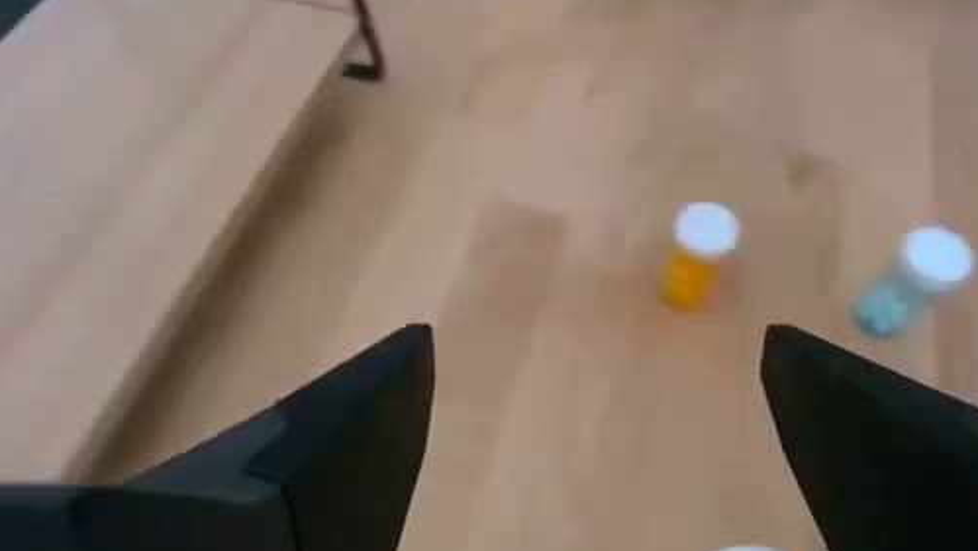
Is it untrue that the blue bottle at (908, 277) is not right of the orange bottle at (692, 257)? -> yes
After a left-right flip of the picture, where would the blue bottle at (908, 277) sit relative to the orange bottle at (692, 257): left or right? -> left
